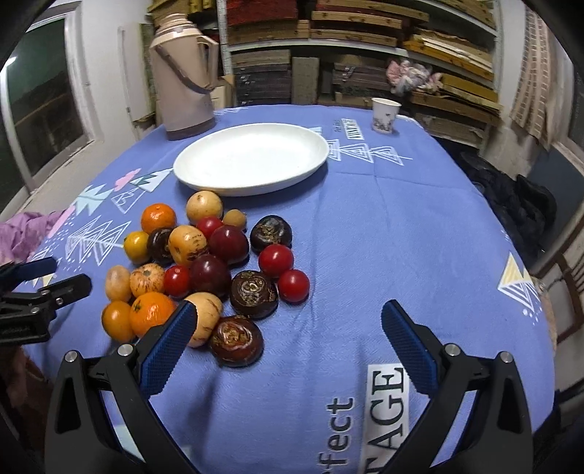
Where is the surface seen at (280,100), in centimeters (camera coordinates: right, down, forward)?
(-5.7, -94.6, 130.9)

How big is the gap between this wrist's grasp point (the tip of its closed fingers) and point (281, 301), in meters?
0.066

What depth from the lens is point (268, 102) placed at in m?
1.324

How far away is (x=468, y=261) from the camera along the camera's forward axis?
0.206m

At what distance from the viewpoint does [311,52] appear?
41.45 inches

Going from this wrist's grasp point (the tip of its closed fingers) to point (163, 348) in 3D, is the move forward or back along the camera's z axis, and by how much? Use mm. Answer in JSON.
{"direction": "back", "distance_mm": 59}

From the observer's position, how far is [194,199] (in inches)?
9.78

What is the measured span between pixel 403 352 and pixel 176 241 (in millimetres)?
204

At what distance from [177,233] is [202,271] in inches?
2.10

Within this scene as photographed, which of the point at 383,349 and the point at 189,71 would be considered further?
the point at 189,71

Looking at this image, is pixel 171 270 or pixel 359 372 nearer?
pixel 359 372

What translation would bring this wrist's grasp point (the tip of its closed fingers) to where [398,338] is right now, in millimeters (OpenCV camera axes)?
(49, 8, -43)

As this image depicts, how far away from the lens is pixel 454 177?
13.18 inches

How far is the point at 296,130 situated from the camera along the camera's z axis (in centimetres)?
40.6

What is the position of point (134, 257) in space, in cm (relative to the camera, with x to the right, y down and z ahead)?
(-17.2, 1.9, 20.6)

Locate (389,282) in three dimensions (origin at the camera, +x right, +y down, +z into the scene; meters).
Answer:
(0.097, 0.041, 0.198)

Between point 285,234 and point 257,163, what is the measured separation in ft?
0.623

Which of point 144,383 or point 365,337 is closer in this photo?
point 144,383

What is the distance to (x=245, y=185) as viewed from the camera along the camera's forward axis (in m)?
0.256

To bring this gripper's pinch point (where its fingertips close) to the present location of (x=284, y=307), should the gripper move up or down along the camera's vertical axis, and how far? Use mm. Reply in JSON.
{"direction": "down", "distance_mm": 22}

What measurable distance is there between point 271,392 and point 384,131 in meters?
0.577

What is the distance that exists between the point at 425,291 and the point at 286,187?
0.206m

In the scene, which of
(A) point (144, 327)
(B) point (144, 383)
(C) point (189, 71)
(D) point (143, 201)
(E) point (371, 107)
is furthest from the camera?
(E) point (371, 107)

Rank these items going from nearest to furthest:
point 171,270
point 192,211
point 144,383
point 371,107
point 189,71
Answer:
point 144,383, point 171,270, point 192,211, point 189,71, point 371,107

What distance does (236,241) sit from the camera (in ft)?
0.686

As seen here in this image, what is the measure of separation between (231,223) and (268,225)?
4.3 centimetres

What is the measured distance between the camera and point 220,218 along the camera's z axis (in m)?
0.265
